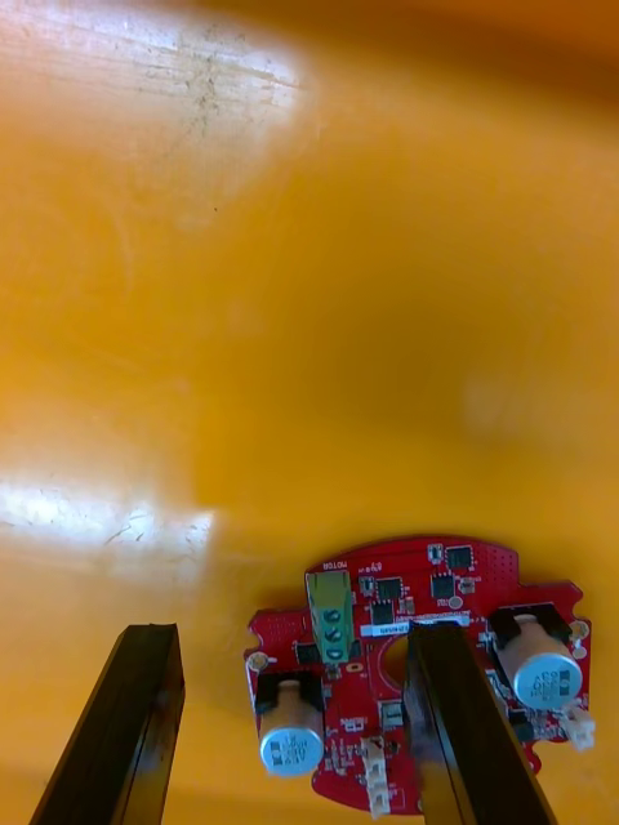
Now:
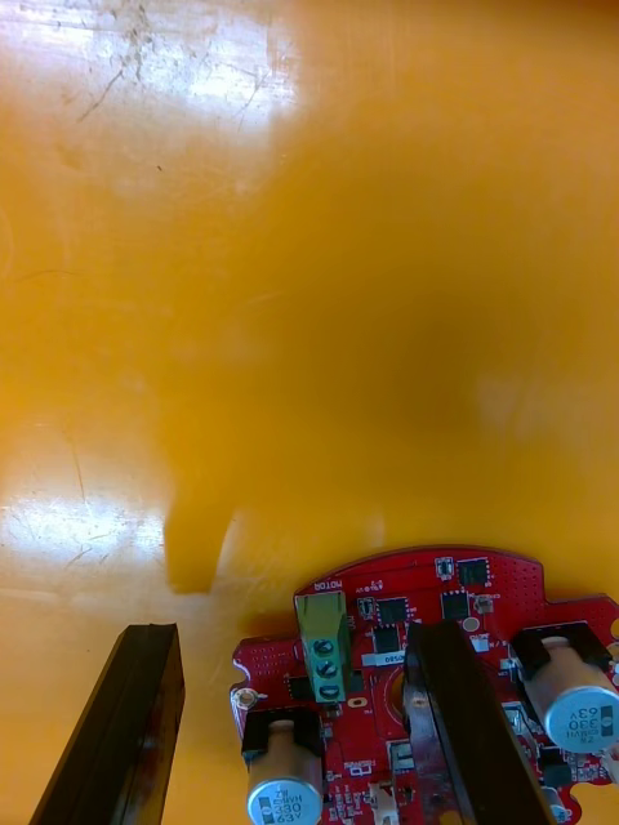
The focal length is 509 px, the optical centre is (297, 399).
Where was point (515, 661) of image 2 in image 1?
[491, 635]
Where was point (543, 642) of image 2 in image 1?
[515, 618]
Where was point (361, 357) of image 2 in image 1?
[374, 372]
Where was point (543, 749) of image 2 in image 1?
[511, 711]
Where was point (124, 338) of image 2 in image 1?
[174, 348]
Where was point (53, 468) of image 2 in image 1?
[103, 456]
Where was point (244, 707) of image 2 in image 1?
[256, 669]
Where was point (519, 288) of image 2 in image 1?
[508, 320]
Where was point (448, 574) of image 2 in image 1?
[438, 558]
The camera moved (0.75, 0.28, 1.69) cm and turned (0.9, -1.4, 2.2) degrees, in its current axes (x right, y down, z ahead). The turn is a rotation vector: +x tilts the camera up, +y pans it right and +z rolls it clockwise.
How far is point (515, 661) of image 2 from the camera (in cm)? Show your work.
Same point in image 1: (491, 635)
Lens distortion: small
Corrected for the turn = (491, 635) rotated by (-0.9, 1.4, -2.2) degrees = (516, 639)
Parallax in y = 639 − 661 = -22 px
Pixels from centre = 639 − 399 = 240 px
Depth = (focal length × move down − pixels from centre × move ahead) ÷ parallax = (509 × 0.28 − 240 × 1.69) ÷ (-22) = (142.52 − 405.6) ÷ (-22) = -263.08 ÷ (-22) = 12.0 cm
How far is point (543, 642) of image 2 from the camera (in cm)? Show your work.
Same point in image 1: (515, 618)
Lens distortion: small
Corrected for the turn = (515, 618) rotated by (-0.9, 1.4, -2.2) degrees = (540, 621)
Parallax in y = 621 − 642 = -21 px
Pixels from centre = 621 − 399 = 222 px
Depth = (focal length × move down − pixels from centre × move ahead) ÷ parallax = (509 × 0.28 − 222 × 1.69) ÷ (-21) = (142.52 − 375.18) ÷ (-21) = -232.66 ÷ (-21) = 11.1 cm
